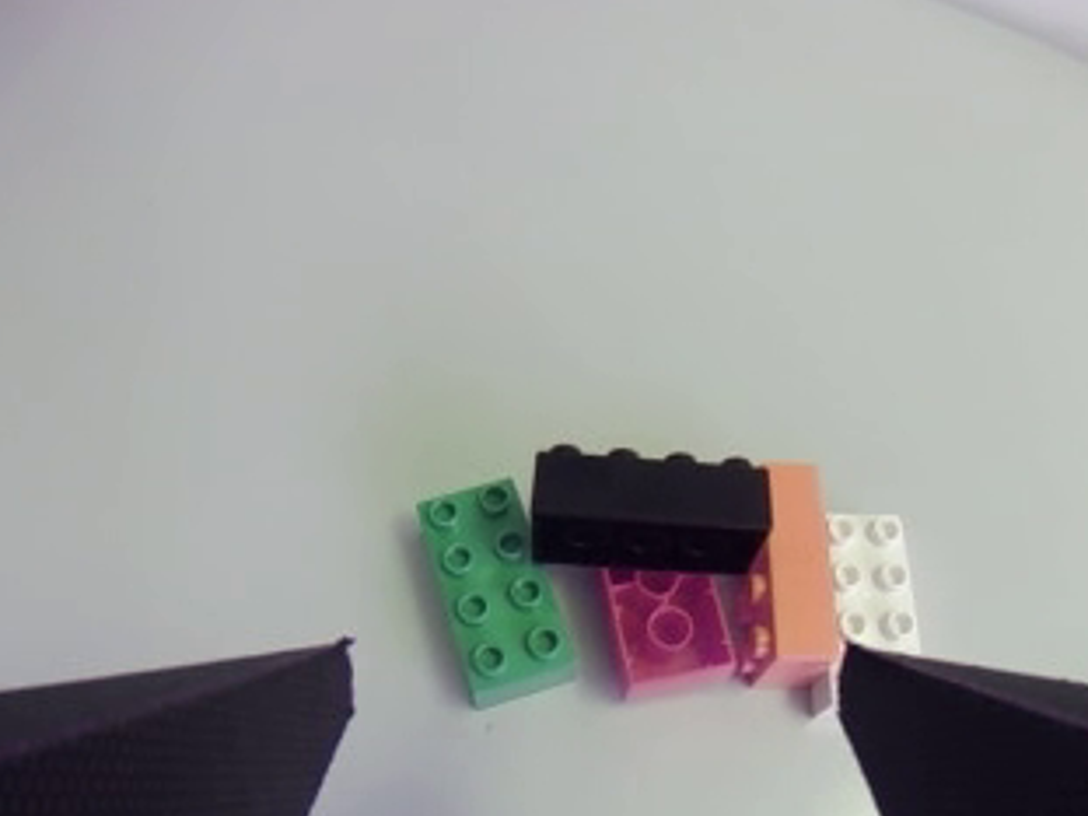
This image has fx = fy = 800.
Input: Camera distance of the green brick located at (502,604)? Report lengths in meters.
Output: 0.225 meters
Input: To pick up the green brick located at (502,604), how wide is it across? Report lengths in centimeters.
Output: 3.0 centimeters
